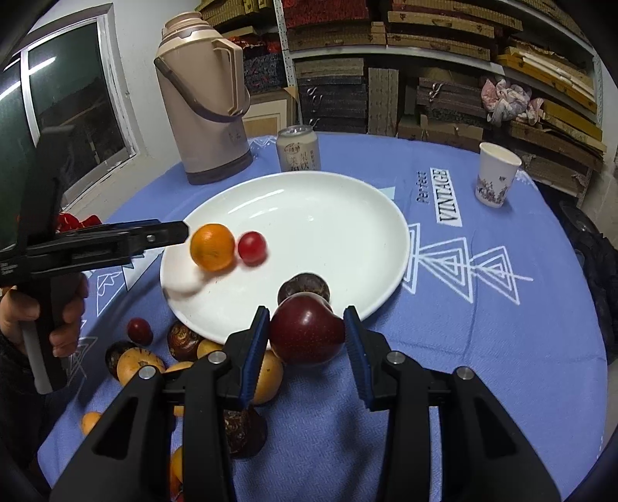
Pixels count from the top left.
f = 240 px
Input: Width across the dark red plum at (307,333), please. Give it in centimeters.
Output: 3.6 centimeters
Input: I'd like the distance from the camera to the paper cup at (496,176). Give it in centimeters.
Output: 24.2 centimeters
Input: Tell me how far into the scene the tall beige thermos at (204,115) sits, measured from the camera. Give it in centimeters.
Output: 33.8 centimeters
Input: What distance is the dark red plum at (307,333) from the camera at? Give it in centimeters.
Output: 10.7 centimeters
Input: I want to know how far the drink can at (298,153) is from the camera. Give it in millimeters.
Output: 320 millimeters
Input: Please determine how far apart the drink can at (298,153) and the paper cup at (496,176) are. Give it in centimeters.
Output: 29.4 centimeters
